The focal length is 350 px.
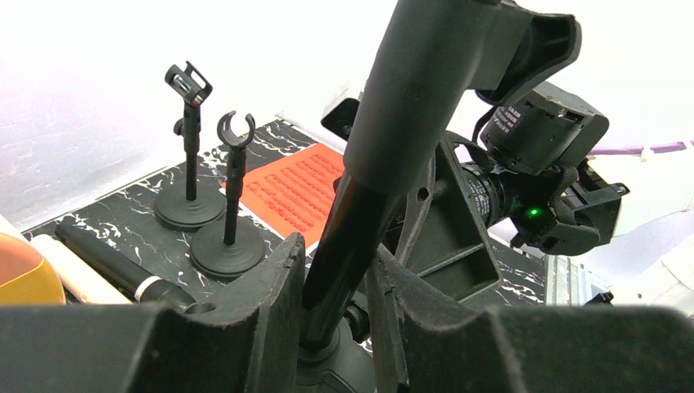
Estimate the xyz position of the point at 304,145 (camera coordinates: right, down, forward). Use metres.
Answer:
(-0.085, -0.129, 0.841)

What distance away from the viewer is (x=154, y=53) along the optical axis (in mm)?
549

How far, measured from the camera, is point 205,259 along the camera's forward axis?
0.50 m

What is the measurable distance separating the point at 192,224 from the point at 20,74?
27.4 centimetres

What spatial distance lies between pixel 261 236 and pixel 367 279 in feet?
1.55

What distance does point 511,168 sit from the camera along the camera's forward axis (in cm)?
25.3

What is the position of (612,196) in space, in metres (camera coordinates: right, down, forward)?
(0.215, -0.002, 0.276)

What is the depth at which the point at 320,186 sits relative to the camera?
2.407 feet

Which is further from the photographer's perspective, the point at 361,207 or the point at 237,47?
the point at 237,47

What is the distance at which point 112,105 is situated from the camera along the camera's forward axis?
528 millimetres

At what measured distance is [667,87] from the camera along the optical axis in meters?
0.56

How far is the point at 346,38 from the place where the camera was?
2.542ft

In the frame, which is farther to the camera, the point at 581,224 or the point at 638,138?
the point at 638,138

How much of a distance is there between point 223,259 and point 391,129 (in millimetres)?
482

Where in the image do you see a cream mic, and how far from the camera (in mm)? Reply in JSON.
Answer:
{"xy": [72, 278], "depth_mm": 417}

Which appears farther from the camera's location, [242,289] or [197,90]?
[197,90]

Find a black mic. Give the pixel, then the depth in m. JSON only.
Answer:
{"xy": [122, 274], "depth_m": 0.434}

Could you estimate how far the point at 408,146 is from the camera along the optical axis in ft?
0.25

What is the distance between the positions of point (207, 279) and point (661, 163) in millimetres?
519
